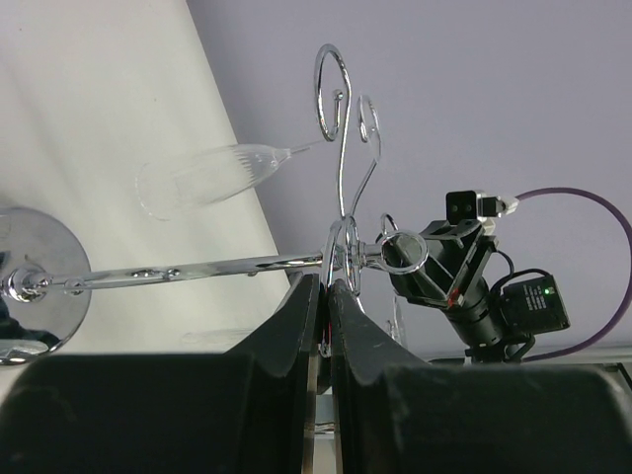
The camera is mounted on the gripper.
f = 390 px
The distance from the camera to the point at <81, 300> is forty-two centimetres.
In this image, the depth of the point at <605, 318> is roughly eighty-one centimetres.
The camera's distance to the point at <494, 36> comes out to sixty-five centimetres.
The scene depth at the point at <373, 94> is seventy-four centimetres.
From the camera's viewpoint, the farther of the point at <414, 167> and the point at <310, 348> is the point at <414, 167>.
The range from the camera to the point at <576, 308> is eighty-one centimetres.
